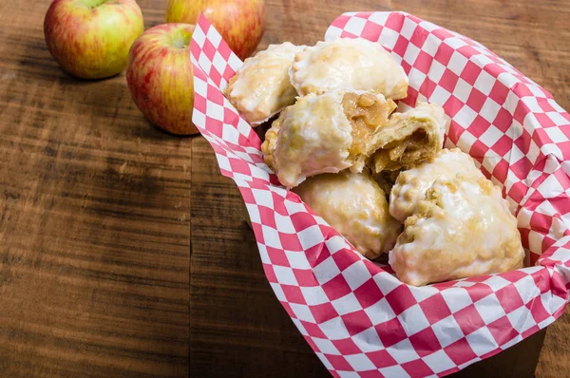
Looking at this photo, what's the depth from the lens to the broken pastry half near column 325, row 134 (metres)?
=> That's 0.546 metres.
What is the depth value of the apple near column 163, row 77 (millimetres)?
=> Depth: 705 millimetres.
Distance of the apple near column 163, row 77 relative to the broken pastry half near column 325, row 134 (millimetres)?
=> It comes to 197 millimetres.
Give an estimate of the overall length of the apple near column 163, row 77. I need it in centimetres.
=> Probably 7.5 centimetres.
